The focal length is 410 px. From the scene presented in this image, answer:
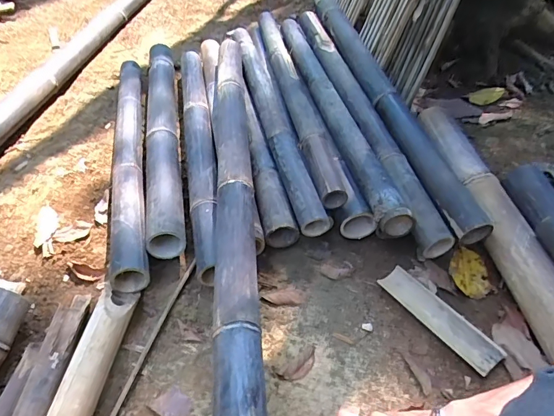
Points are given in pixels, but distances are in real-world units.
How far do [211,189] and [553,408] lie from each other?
72.6 cm

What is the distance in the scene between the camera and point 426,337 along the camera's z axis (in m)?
0.720

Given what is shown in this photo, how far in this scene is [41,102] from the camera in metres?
1.248

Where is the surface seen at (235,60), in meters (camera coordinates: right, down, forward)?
(-0.115, -0.414, 1.152)

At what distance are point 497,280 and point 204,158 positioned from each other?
2.144 ft

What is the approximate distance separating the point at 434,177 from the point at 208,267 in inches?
19.40

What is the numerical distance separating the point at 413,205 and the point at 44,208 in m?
0.817

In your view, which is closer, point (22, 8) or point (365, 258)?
point (365, 258)

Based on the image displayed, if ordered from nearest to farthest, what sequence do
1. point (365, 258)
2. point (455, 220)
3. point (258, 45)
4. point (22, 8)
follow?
point (455, 220)
point (365, 258)
point (258, 45)
point (22, 8)

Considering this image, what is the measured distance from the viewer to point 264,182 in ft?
2.910

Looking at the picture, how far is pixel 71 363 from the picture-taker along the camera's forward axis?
64.0 centimetres

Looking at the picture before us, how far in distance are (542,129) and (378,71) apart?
1.485 feet

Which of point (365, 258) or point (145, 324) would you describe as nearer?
point (145, 324)

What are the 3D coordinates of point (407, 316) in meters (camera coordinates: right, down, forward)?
(0.237, 0.197, 0.746)

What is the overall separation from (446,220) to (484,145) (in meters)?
0.419

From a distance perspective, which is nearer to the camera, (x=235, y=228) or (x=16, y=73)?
(x=235, y=228)

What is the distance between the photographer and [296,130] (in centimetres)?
96.0

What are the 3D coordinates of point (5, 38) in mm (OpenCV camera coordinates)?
(-1153, -720, 1742)

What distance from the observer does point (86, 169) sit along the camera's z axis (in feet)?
3.454

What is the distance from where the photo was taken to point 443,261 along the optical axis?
82.1 centimetres

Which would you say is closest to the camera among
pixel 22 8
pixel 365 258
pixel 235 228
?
pixel 235 228

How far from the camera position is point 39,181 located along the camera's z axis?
103.7 centimetres

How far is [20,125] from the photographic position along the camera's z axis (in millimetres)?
1181
